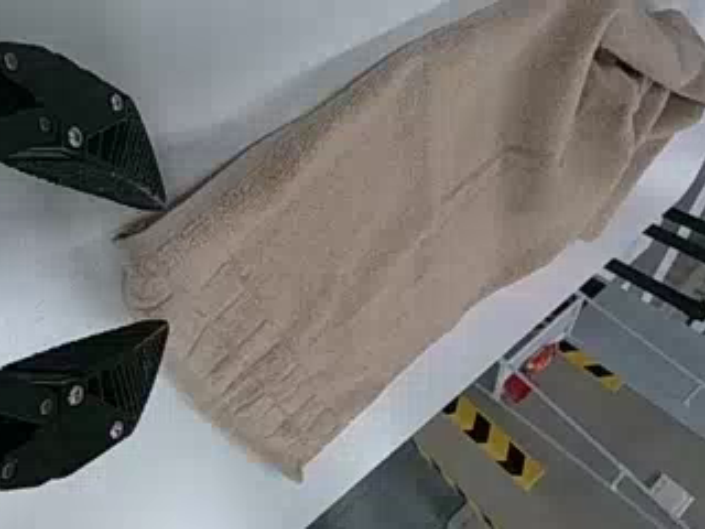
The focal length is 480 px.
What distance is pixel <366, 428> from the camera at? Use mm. Along the camera's viewing axis, pixel <366, 428> is 502 mm out.
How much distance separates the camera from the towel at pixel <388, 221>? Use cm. The z-distance from the camera to the towel at pixel <388, 221> is 32.8 cm.
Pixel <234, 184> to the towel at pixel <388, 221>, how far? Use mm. A straight line from pixel <234, 184> to the towel at pixel <388, 221> would be 127 mm long.
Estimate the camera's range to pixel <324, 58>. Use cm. The z-distance from the camera to pixel <324, 58> is 23.8 cm.
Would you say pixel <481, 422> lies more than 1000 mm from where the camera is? yes
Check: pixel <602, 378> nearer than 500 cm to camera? yes
